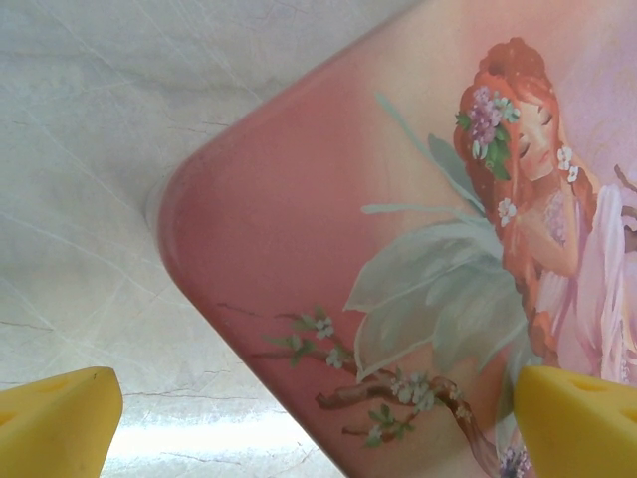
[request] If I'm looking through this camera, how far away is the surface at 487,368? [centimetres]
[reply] I'd estimate 8.5 cm.
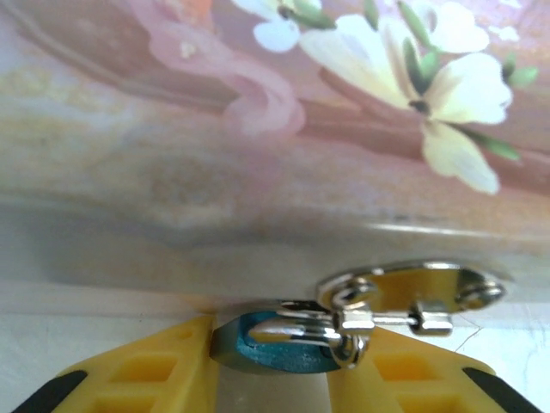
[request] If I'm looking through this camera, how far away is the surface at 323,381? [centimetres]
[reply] I'd estimate 10.2 cm.
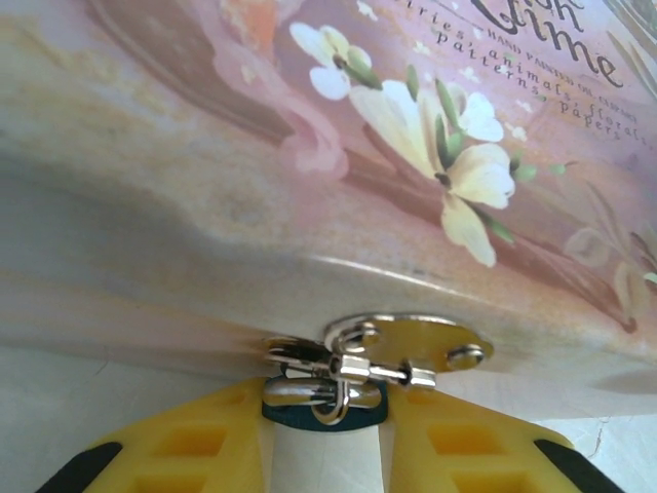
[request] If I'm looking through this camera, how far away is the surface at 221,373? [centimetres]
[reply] I'd estimate 10.5 cm.
